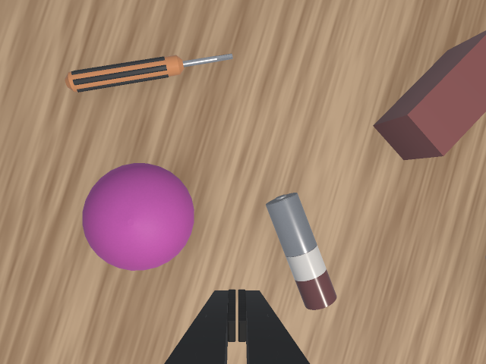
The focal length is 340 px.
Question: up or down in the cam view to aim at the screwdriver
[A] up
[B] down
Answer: [A]

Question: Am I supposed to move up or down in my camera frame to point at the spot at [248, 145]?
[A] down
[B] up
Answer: [B]

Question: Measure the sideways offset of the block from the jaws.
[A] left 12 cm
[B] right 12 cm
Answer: [B]

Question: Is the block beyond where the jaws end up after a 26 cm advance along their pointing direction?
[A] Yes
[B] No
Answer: [B]

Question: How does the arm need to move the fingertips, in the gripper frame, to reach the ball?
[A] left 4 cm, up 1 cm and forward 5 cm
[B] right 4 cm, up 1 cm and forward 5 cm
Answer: [A]

